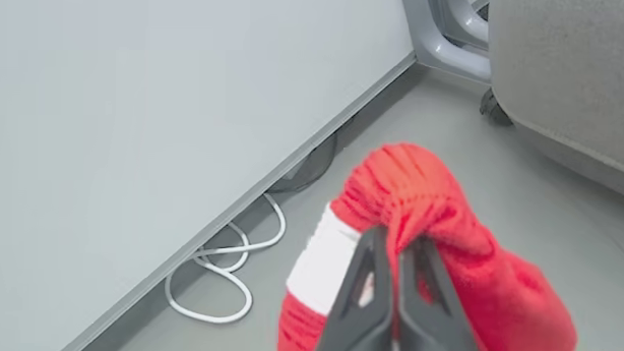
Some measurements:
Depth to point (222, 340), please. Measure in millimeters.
656
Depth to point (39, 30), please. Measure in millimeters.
493
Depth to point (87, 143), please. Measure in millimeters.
558
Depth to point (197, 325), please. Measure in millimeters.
688
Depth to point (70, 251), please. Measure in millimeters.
595
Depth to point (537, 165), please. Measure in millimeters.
651
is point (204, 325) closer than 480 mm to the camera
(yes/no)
No
